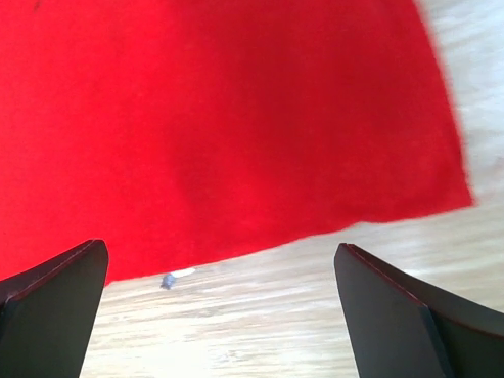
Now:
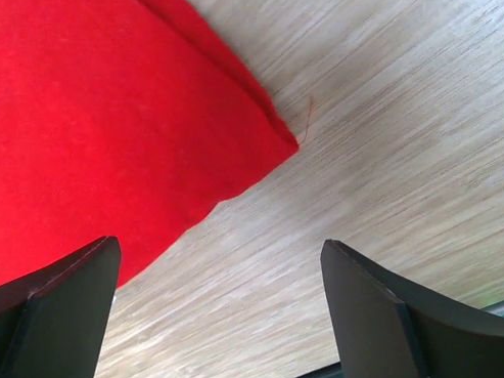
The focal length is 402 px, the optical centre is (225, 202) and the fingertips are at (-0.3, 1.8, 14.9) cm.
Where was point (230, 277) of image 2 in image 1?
[330, 287]
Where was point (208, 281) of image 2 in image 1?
[304, 284]
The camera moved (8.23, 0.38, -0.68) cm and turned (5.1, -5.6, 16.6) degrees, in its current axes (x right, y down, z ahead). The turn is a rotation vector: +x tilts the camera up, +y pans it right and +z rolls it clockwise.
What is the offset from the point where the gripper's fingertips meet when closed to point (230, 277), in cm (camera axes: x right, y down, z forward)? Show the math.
In image 1: (330, 287)
Lens distortion: small
Corrected for the turn = (330, 287) rotated by (-5.1, 5.6, -16.6) degrees = (402, 287)
Shift in x = 402 - 230 = 172 px
Pixels from centre = 402 - 225 = 177 px
Depth = (focal length * move right - pixels from centre * move ahead) / shift = (402 * 8.23 - 177 * (-0.68)) / 172 = (3308.46 - (-120.36)) / 172 = 3428.82 / 172 = 19.9 cm
Right of the camera = (x - centre x) * depth / focal length = (230 - 225) * 19.9 / 402 = 0.2 cm
Down from the camera = (y - centre y) * depth / focal length = (277 - 202) * 19.9 / 402 = 3.7 cm
From the fingertips = (right, down, depth) - fingertips = (0.2, 3.7, 19.9) - (-0.3, 1.8, 14.9) = (0.5, 1.9, 5.0) cm
Would the fingertips close on that exact spot? no
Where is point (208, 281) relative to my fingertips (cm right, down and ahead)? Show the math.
In image 1: (304, 284)
Lens distortion: small
Corrected for the turn = (304, 284) rotated by (-5.1, 5.6, -16.6) degrees = (374, 291)
Shift in x = 374 - 208 = 166 px
Pixels from centre = 374 - 225 = 149 px
Depth = (focal length * move right - pixels from centre * move ahead) / shift = (402 * 8.23 - 149 * (-0.68)) / 166 = (3308.46 - (-101.32)) / 166 = 3409.78 / 166 = 20.5 cm
Right of the camera = (x - centre x) * depth / focal length = (208 - 225) * 20.5 / 402 = -0.9 cm
Down from the camera = (y - centre y) * depth / focal length = (281 - 202) * 20.5 / 402 = 4.0 cm
From the fingertips = (right, down, depth) - fingertips = (-0.9, 4.0, 20.5) - (-0.3, 1.8, 14.9) = (-0.6, 2.2, 5.6) cm
Would the fingertips close on that exact spot? no
